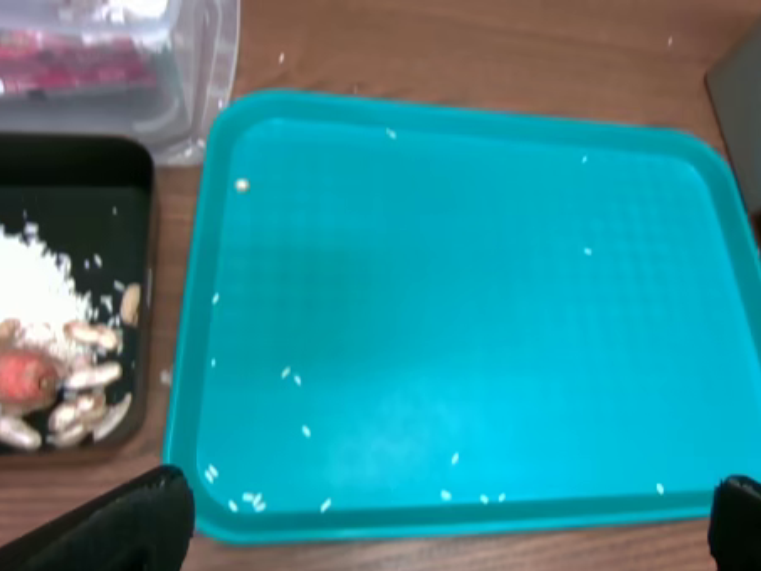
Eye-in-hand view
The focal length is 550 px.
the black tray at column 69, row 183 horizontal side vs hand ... left
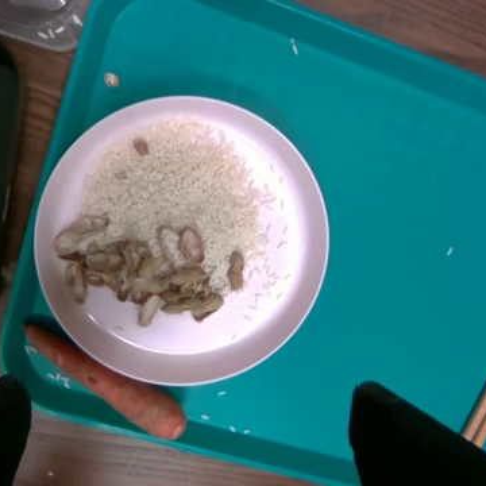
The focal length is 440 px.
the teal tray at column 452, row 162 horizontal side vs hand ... right
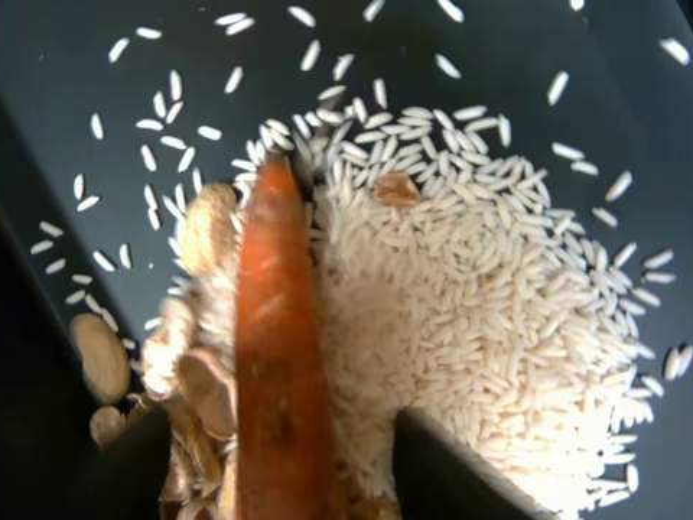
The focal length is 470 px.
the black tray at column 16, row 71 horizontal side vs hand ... left
